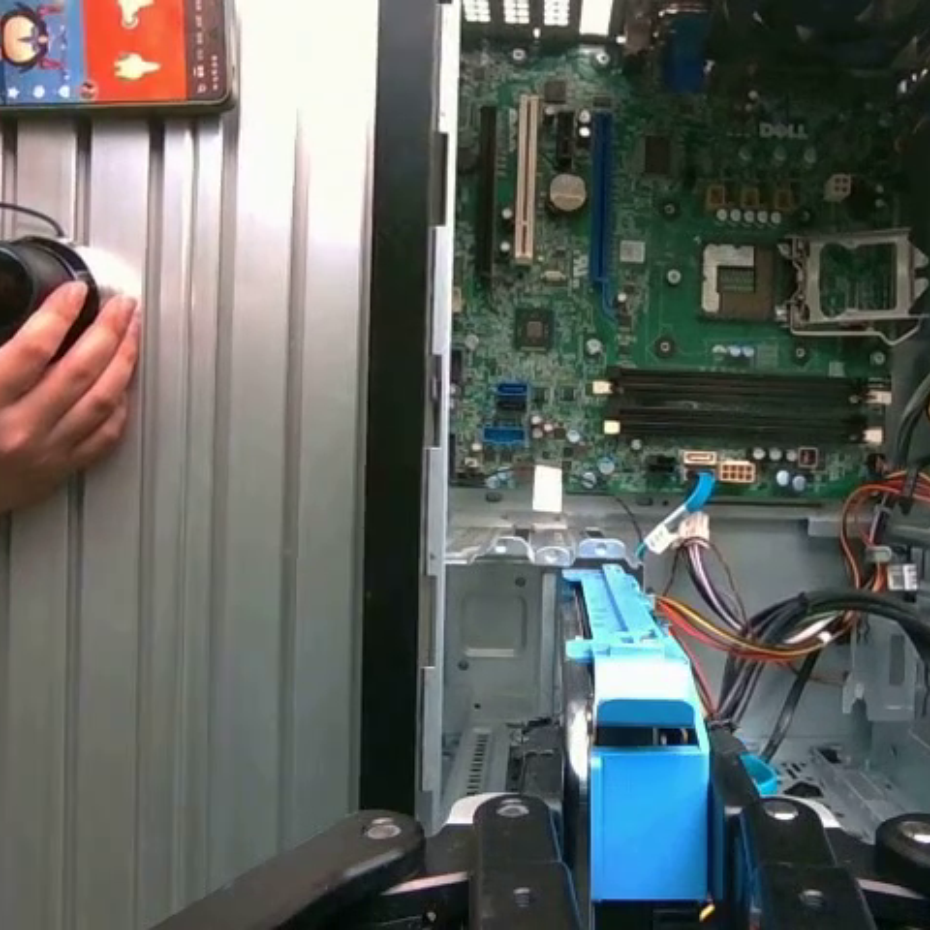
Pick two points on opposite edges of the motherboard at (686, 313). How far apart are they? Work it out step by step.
Real size ≈ 21.7 cm
Endpoints: (680, 488), (695, 93)
Apparent size = √((695 - 680)² + (488 - 93)²) = 395 px
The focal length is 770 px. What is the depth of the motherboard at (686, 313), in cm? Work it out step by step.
Distance from the camera = focal length · real size / apparent size = 770 · 21.7 / 395 = 42.3 cm
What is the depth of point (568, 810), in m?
0.14
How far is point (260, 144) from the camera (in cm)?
42.4
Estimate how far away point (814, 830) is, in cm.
10.7
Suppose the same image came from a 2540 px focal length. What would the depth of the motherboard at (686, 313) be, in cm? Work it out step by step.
Distance from the camera = focal length · real size / apparent size = 2540 · 21.7 / 395 = 139.5 cm
